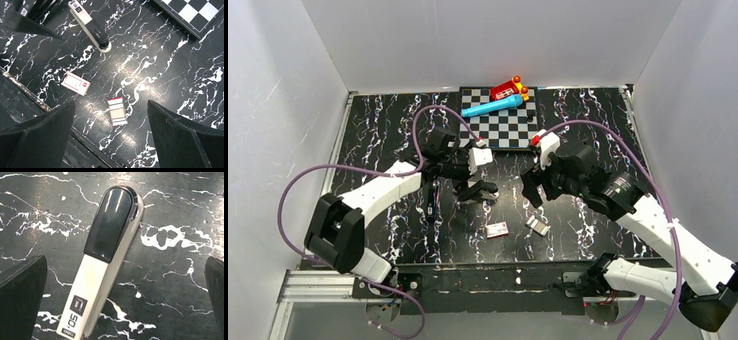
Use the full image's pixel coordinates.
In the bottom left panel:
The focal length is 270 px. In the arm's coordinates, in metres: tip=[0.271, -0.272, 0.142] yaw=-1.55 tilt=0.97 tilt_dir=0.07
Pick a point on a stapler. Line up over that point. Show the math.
Stapler: pixel (103, 262)
Going straight down, the gripper lands at: (135, 259)
Error right in the image ≈ -0.025 m
Error up in the image ≈ -0.002 m
Image right, in the arm's axes = (cos(yaw), sin(yaw)) = (cos(-1.55), sin(-1.55)) = (0.021, -1.000)
Image up, in the arm's axes = (-sin(yaw), cos(yaw)) = (1.000, 0.021)
Move = error right × image right + error up × image up = -0.025 × (0.021, -1.000) + (-0.002) × (1.000, 0.021) = (-0.003, 0.025) m
Goal = tip + move = (0.271, -0.272) + (-0.003, 0.025) = (0.268, -0.247) m
Distance to move = √((-0.003)² + 0.025²) = 0.025 m
Lined up to begin with (within 0.02 m)? 0.025 ≥ 0.02, so no
